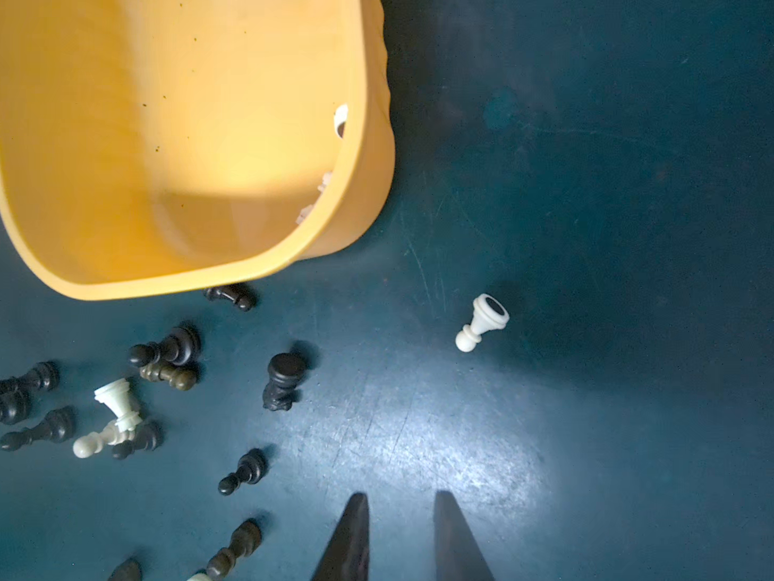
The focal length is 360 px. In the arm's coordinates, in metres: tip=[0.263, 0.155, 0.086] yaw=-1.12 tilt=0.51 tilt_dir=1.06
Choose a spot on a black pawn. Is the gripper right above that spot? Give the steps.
Black pawn: at (251, 470)
Spot straight below the gripper: (440, 421)
Offset right in the image: about -0.103 m
Offset up in the image: about -0.034 m
Image right, in the arm's axes = (cos(yaw), sin(yaw)) = (cos(-1.12), sin(-1.12)) = (0.436, -0.900)
Image up, in the arm's axes = (-sin(yaw), cos(yaw)) = (0.900, 0.436)
Move = offset right * image right + offset up * image up = -0.103 * (0.436, -0.900) + (-0.034) * (0.900, 0.436) = (-0.076, 0.078) m
New position = tip + move = (0.263, 0.155) + (-0.076, 0.078) = (0.187, 0.233) m
Length of the move = sqrt((-0.076)^2 + 0.078^2) = 0.109 m
Lined up (within 0.02 m)? 0.109 >= 0.02, so no
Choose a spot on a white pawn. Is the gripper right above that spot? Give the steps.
White pawn: at (491, 317)
Spot straight below the gripper: (440, 421)
Offset right in the image: about 0.022 m
Offset up in the image: about 0.048 m
Image right, in the arm's axes = (cos(yaw), sin(yaw)) = (cos(-1.12), sin(-1.12)) = (0.436, -0.900)
Image up, in the arm's axes = (-sin(yaw), cos(yaw)) = (0.900, 0.436)
Move = offset right * image right + offset up * image up = 0.022 * (0.436, -0.900) + 0.048 * (0.900, 0.436) = (0.053, 0.001) m
New position = tip + move = (0.263, 0.155) + (0.053, 0.001) = (0.316, 0.156) m
Length of the move = sqrt(0.053^2 + 0.001^2) = 0.053 m
Lined up (within 0.02 m)? 0.053 >= 0.02, so no
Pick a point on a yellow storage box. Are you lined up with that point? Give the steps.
Yellow storage box: at (166, 147)
Spot straight below the gripper: (440, 421)
Offset right in the image: about -0.152 m
Offset up in the image: about 0.130 m
Image right, in the arm's axes = (cos(yaw), sin(yaw)) = (cos(-1.12), sin(-1.12)) = (0.436, -0.900)
Image up, in the arm's axes = (-sin(yaw), cos(yaw)) = (0.900, 0.436)
Move = offset right * image right + offset up * image up = -0.152 * (0.436, -0.900) + 0.130 * (0.900, 0.436) = (0.051, 0.193) m
New position = tip + move = (0.263, 0.155) + (0.051, 0.193) = (0.314, 0.348) m
Length of the move = sqrt(0.051^2 + 0.193^2) = 0.200 m
Lined up (within 0.02 m)? 0.200 >= 0.02, so no
